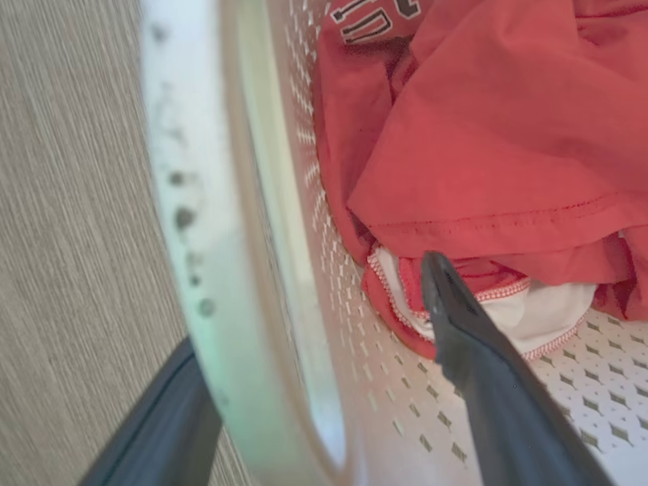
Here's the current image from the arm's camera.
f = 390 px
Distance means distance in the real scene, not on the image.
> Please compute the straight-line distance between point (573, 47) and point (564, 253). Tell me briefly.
The distance is about 7.8 centimetres.
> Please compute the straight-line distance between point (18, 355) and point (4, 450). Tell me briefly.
The distance is about 6.7 centimetres.
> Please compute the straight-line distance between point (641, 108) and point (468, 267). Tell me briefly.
The distance is about 8.5 centimetres.
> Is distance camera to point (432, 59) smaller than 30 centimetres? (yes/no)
yes
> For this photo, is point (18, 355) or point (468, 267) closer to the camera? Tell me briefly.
Pretty sure it's point (468, 267).
